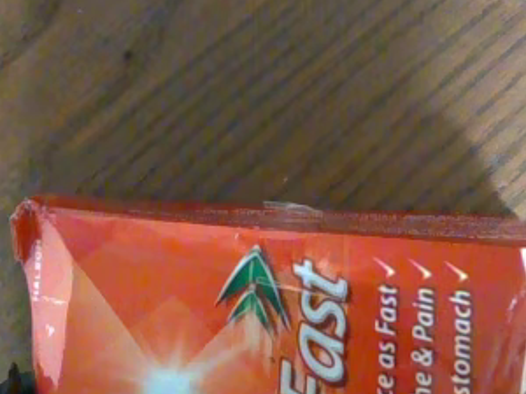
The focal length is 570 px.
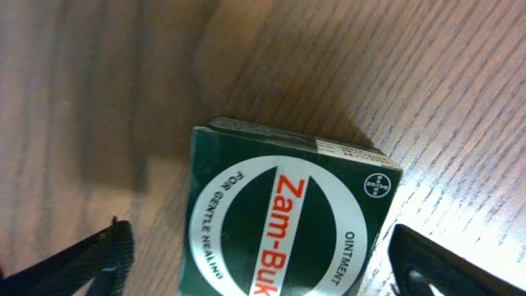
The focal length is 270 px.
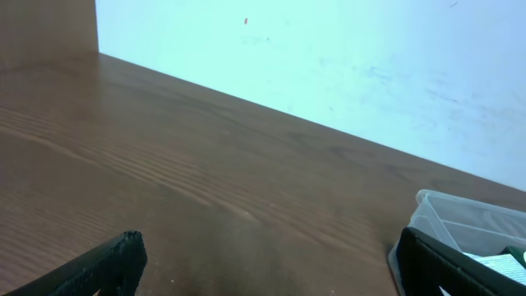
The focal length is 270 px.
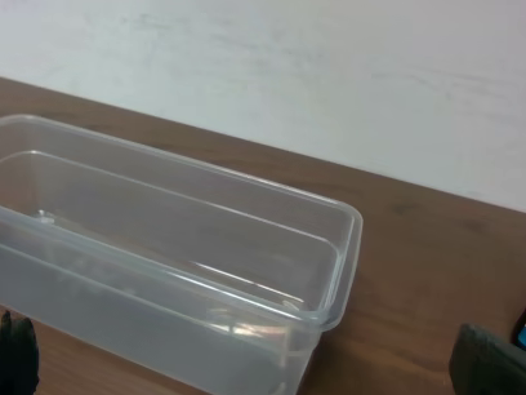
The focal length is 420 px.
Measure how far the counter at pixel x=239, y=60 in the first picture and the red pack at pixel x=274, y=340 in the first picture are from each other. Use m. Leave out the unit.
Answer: 0.057
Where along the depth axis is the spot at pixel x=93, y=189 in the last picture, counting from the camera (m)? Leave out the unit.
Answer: 0.371
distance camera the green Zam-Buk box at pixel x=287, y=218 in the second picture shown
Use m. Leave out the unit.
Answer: 0.081
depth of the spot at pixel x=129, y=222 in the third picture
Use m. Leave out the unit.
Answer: 0.279
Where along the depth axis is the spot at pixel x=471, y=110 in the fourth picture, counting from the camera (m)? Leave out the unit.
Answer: 0.534
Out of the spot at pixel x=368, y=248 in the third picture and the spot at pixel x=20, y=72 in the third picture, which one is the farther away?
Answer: spot at pixel x=20, y=72 in the third picture
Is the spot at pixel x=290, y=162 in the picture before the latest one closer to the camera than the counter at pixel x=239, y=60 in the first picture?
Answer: Nope.
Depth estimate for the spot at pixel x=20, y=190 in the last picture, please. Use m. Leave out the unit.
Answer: 0.374
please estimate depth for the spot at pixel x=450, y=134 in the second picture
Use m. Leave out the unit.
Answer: 0.095
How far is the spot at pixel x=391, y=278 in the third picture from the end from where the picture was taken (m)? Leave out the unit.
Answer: 0.110
